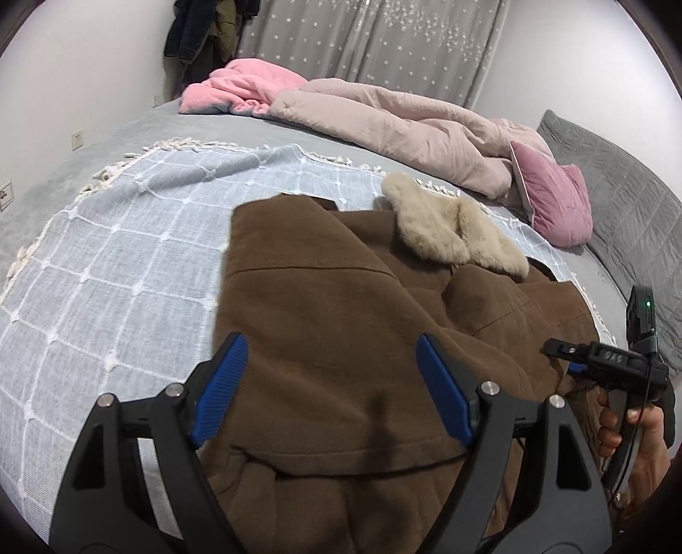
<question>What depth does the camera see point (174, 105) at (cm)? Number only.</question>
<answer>62.6</answer>
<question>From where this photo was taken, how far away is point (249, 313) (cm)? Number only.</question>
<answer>15.9</answer>
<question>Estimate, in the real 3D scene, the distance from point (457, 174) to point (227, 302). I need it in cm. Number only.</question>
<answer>73.1</answer>
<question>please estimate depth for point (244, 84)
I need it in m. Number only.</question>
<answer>0.639</answer>
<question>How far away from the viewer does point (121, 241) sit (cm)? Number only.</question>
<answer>20.1</answer>
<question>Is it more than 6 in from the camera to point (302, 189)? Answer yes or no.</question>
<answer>yes</answer>
